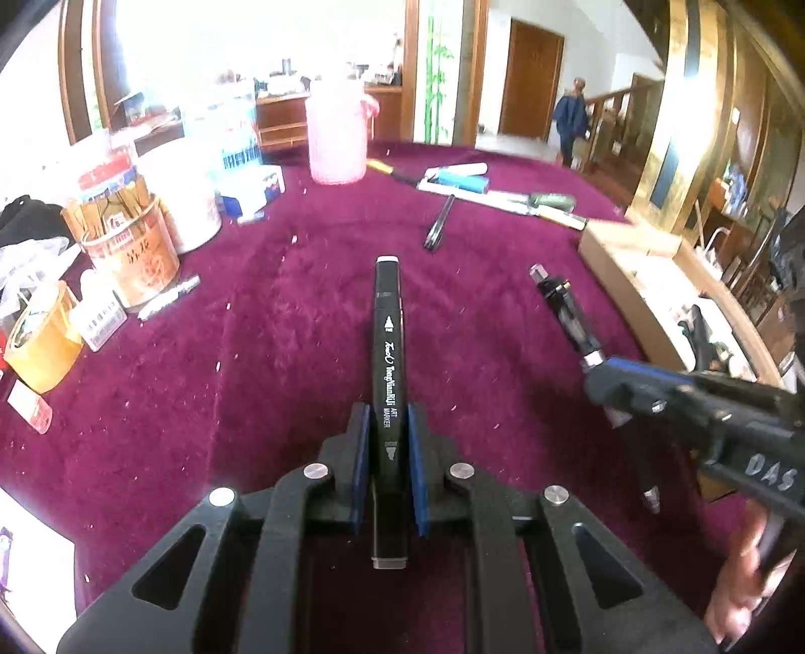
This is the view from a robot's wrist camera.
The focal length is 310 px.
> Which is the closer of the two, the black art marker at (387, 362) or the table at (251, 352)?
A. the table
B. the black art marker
B.
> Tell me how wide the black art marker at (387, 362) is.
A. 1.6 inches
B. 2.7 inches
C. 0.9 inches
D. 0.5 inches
D.
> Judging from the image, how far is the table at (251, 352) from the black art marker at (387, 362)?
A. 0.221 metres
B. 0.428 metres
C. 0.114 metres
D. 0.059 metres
C.
